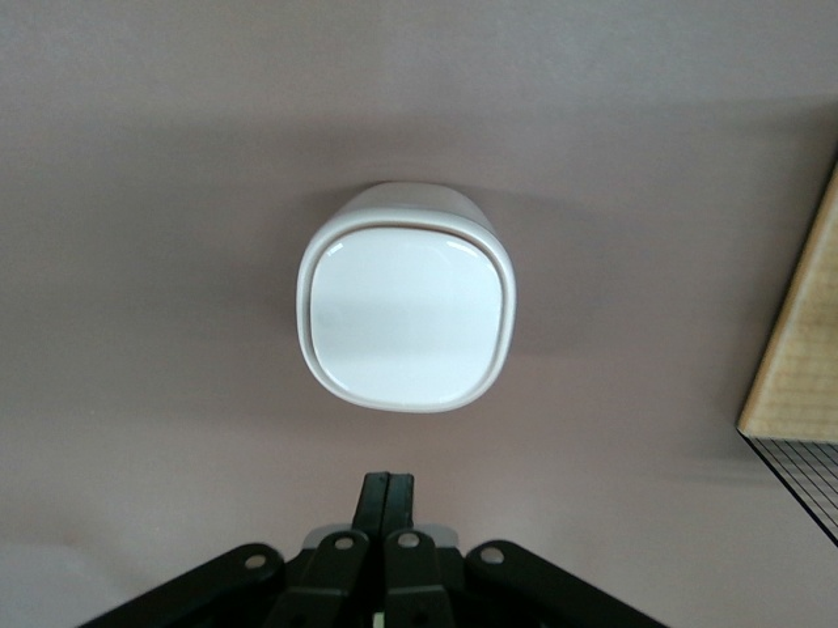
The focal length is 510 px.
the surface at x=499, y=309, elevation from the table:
14 cm.
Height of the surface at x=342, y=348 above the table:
14 cm.
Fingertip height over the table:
29 cm.
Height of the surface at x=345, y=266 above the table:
14 cm.
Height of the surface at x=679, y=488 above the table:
0 cm.
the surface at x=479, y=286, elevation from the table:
14 cm.
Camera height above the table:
41 cm.
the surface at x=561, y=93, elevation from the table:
0 cm.
